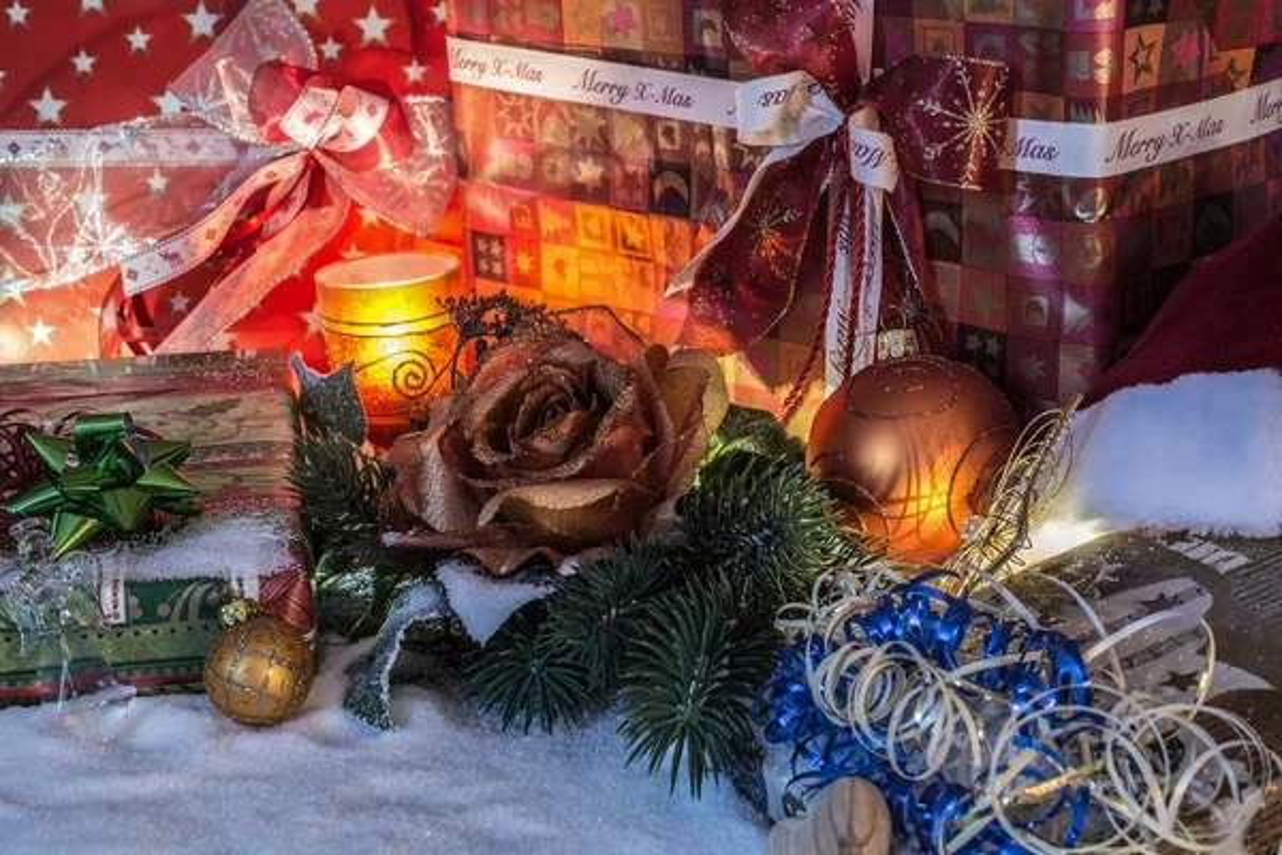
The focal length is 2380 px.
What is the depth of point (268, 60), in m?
1.120
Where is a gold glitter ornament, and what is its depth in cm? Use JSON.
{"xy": [257, 665], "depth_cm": 81.0}
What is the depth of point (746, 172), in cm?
98.6
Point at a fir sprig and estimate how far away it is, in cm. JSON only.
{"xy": [697, 680], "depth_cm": 75.9}
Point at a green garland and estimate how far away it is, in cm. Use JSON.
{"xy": [620, 599], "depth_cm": 79.8}
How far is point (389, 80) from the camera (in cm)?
116.1
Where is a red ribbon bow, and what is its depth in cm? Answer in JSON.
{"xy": [330, 116], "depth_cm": 111.8}
